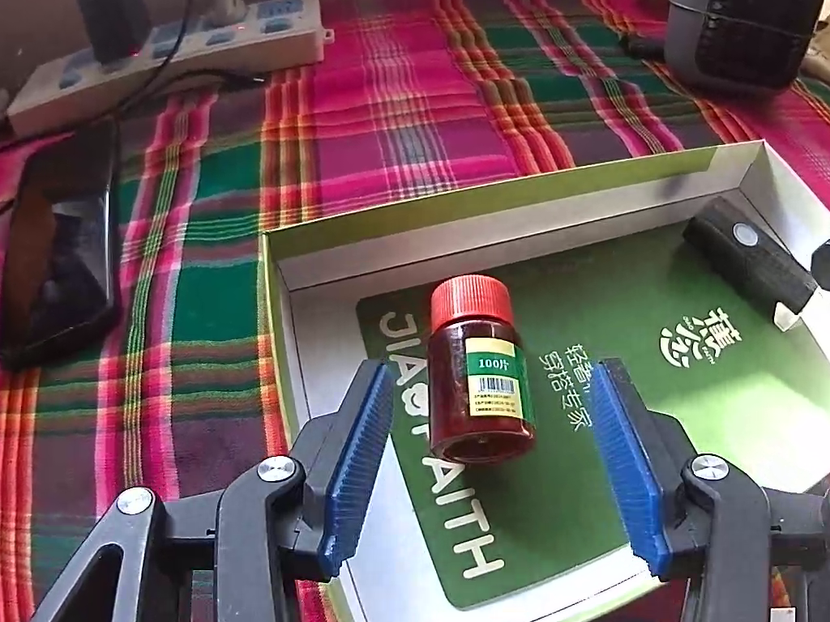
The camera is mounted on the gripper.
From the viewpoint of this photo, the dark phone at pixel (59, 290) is 6.3 in away.
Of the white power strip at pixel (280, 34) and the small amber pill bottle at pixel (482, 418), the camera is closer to the small amber pill bottle.
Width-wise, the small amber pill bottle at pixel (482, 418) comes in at 1.1 in.
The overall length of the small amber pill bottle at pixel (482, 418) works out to 2.3 in.
